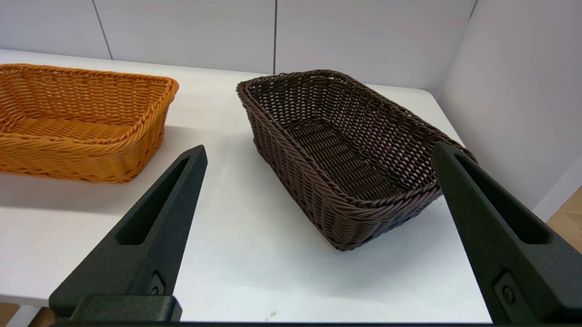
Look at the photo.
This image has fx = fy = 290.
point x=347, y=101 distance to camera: 474 mm.
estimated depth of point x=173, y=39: 650 mm.
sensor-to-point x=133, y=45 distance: 668 mm.
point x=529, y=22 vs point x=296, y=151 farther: Point x=529, y=22.
